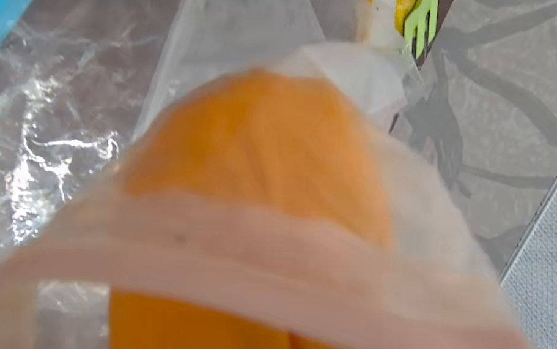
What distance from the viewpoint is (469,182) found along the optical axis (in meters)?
0.64

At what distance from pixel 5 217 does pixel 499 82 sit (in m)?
0.63

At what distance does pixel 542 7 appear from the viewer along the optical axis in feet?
1.92

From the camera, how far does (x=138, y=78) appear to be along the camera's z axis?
0.780 ft

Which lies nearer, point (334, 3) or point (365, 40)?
point (334, 3)

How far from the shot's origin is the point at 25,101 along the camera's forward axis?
194 millimetres

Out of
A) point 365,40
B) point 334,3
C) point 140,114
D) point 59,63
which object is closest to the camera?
point 59,63

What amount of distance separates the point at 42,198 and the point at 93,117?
5.3 cm

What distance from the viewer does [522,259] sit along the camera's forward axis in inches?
23.21

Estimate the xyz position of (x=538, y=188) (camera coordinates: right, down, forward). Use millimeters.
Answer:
(348, 15, 592)

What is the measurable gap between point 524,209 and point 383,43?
0.33 meters

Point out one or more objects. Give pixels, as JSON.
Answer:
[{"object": "pinkish zipper", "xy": [293, 253]}]

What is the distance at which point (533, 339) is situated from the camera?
1.923 ft

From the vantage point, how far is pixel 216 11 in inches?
10.02

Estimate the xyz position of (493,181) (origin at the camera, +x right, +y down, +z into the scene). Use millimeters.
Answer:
(304, 7, 620)

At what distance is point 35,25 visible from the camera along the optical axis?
0.595 ft

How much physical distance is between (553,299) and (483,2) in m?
0.39

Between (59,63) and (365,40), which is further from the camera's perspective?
(365,40)
